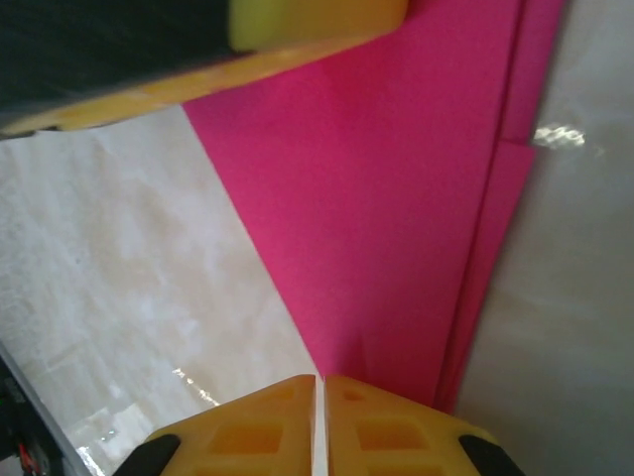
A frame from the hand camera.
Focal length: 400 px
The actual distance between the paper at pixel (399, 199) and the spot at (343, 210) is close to 1.4 cm.
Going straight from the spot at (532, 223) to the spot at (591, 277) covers 1.2 cm.
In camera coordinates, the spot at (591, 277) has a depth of 5.9 cm.
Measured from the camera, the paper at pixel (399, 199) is 7.6 cm away.
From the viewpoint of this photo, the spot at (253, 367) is 12.2 cm away.
